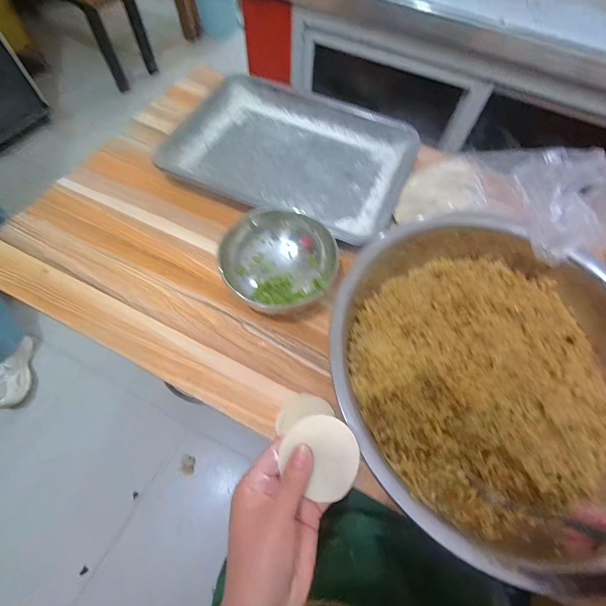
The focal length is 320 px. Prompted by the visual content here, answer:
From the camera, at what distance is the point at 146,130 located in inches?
24.03

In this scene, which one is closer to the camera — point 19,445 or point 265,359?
point 265,359

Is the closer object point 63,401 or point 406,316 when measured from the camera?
point 406,316

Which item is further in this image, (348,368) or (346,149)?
(346,149)

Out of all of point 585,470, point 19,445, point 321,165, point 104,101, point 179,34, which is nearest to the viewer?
point 585,470

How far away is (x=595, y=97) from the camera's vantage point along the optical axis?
0.663 m

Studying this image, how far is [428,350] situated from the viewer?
377mm

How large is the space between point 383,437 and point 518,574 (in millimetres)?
140

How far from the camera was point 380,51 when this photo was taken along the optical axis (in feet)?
2.532

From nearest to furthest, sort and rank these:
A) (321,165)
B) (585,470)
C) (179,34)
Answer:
(585,470), (321,165), (179,34)

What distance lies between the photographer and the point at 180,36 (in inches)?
84.29

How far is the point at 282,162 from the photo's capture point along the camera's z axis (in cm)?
57.9

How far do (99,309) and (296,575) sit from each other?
0.394 meters

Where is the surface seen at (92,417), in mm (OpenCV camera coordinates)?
(-754, 411, 1139)

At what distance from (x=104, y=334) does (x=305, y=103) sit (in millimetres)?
560

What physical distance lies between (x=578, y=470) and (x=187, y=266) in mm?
535

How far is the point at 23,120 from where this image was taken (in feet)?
5.231

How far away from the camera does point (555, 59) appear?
2.098ft

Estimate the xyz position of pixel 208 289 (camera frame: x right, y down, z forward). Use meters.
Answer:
(-0.136, -0.019, 0.458)

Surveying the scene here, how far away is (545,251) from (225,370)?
390 millimetres

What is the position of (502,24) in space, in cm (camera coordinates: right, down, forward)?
(39.0, -54.5, 62.3)

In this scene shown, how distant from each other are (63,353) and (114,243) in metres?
0.854

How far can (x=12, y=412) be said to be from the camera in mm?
1013
